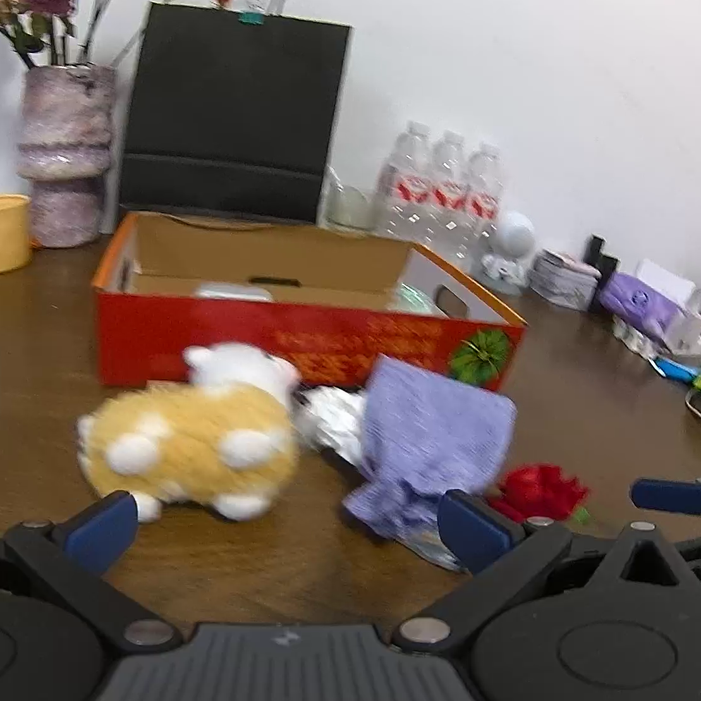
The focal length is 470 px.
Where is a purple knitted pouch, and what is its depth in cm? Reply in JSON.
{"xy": [430, 442], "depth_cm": 25.4}
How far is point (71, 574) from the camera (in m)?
0.073
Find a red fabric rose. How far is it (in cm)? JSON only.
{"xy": [541, 492], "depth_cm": 21.9}
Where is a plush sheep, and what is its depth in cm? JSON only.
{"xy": [196, 442], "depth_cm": 20.6}
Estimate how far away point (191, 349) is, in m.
0.280
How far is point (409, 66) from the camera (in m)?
0.579
